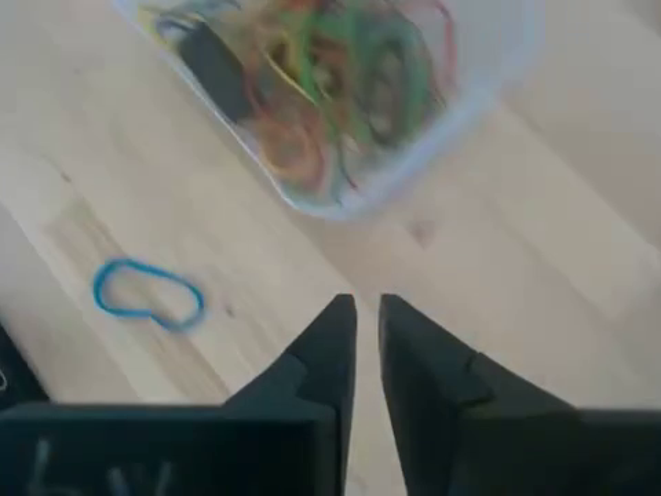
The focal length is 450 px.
Q1. Could you work out the distance between the surface at <203, 28> and the surface at <170, 272>?
[a] 4.5 cm
[b] 2.5 cm
[c] 8.1 cm
[d] 14.7 cm
A1. d

Q2. Can you tell how far the surface at <80, 214> is from the camera?
[a] 121.1 cm
[b] 28.9 cm
[c] 46.6 cm
[d] 75.2 cm
A2. b

Q3. Depth estimate for the surface at <623, 346>, please.
[a] 24.2 cm
[b] 11.7 cm
A3. a

Q4. Depth reading at the surface at <419, 72>?
[a] 8.6 cm
[b] 25.7 cm
[c] 14.8 cm
[d] 44.6 cm
A4. b

Q5. Would you say the surface at <532, 277> lies more than 30 cm from where the camera is?
[a] Yes
[b] No
A5. b

